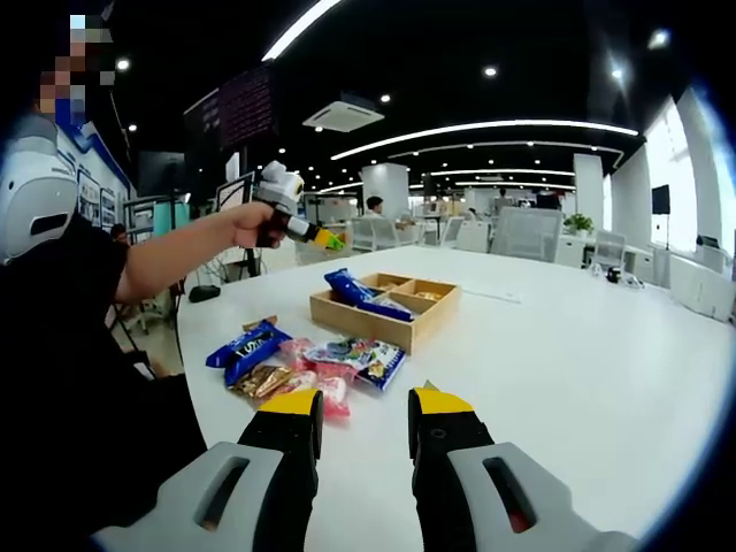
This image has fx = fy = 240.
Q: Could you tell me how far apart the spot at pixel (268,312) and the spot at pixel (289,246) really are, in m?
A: 1.827 m
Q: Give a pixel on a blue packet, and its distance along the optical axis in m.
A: (245,346), 0.267 m
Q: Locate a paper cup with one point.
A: I don't see any paper cup in this image.
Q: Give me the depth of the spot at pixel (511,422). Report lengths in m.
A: 0.170 m
